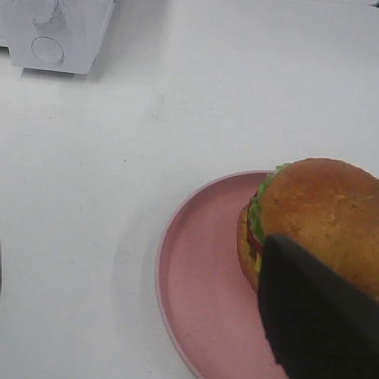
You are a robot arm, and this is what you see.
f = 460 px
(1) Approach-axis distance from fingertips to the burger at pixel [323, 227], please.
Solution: 14.4 cm
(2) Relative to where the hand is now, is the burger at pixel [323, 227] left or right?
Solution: right
